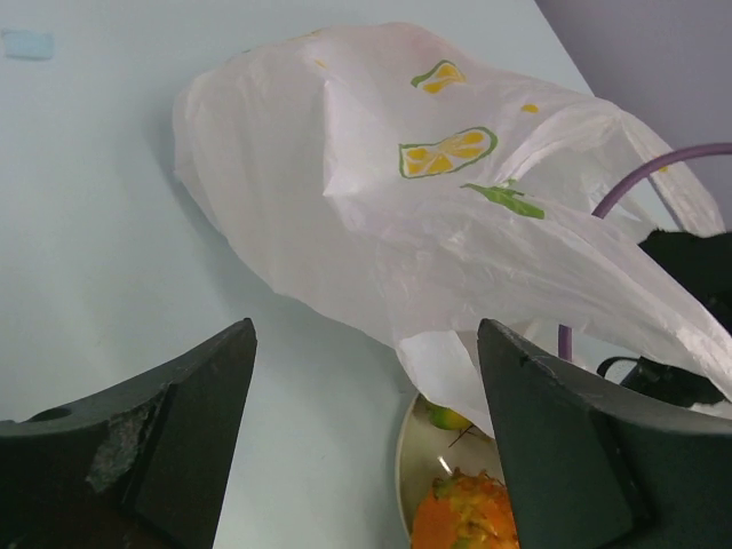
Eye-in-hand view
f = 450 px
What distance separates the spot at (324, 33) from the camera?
It's 332 mm away.
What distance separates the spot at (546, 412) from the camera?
It's 95 mm away.
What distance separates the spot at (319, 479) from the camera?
It's 342 mm away.
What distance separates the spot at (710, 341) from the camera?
It's 161 mm away.
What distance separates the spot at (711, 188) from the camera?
It's 731 mm away.
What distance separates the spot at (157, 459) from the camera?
It's 84 mm away.
